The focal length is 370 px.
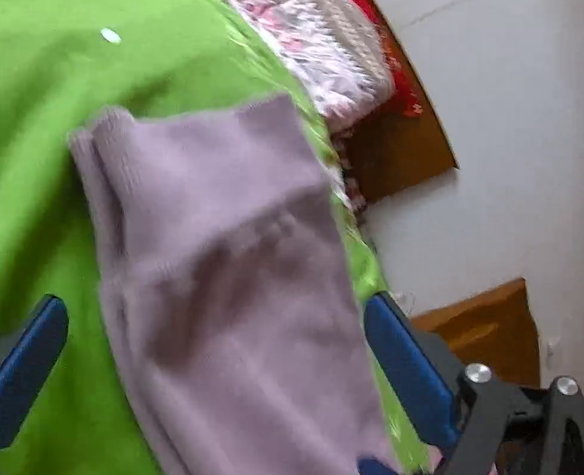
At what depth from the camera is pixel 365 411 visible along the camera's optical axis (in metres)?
0.255

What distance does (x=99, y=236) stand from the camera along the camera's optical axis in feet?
0.399

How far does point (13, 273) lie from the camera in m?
0.097

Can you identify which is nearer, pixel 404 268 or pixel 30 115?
pixel 30 115

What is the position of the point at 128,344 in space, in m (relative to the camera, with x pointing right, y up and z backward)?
(-0.056, -0.039, -0.118)

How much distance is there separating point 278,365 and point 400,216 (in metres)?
1.551

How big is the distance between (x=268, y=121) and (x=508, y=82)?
164.8 centimetres

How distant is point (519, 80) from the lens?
52.31 inches

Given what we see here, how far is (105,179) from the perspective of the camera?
12.2cm

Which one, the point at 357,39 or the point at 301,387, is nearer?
the point at 301,387

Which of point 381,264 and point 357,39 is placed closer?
point 357,39

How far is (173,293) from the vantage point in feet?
0.403

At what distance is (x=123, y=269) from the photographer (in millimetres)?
121

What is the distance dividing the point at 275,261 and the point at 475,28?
5.586 feet

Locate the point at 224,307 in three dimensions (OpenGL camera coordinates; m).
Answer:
(-0.028, -0.030, -0.153)

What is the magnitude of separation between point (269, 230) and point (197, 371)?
0.074 m

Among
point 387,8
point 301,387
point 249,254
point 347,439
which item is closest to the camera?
point 249,254

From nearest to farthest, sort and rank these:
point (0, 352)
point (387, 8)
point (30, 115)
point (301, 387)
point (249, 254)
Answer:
point (0, 352)
point (30, 115)
point (249, 254)
point (301, 387)
point (387, 8)

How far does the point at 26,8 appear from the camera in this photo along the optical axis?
118 millimetres

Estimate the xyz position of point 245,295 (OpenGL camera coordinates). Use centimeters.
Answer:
(-2.1, -2.6, -16.6)

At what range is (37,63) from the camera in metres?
0.116

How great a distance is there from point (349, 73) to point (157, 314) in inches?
44.69

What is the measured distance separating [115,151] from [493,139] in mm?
1686
